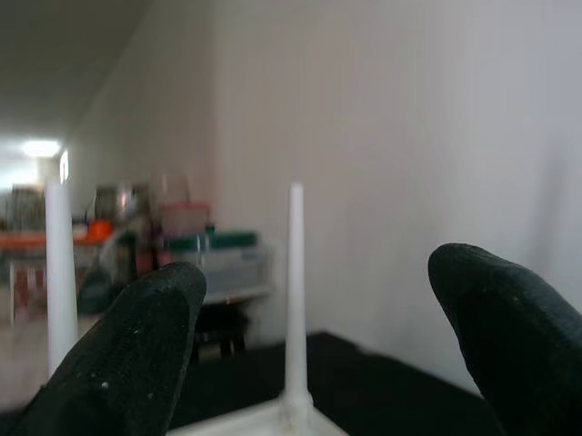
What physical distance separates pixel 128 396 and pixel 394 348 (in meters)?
0.90

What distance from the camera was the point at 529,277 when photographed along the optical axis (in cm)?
7.1

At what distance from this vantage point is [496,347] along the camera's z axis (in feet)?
0.24

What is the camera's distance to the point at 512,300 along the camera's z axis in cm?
6.9

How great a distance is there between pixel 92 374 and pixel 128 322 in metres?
0.01

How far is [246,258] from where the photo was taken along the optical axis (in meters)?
1.15

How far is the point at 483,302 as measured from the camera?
0.08m

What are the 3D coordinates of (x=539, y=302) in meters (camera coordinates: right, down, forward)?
(0.045, 0.015, 0.066)

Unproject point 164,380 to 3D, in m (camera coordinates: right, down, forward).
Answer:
(-0.025, 0.031, 0.070)

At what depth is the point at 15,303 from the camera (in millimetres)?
1102

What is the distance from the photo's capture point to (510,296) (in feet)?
0.23

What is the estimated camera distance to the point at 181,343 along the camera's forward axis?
0.08 metres

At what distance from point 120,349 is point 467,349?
0.07 meters

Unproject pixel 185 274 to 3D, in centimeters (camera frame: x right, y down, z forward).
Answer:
(-2.5, 1.3, 8.6)

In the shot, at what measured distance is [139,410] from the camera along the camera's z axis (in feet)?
0.21
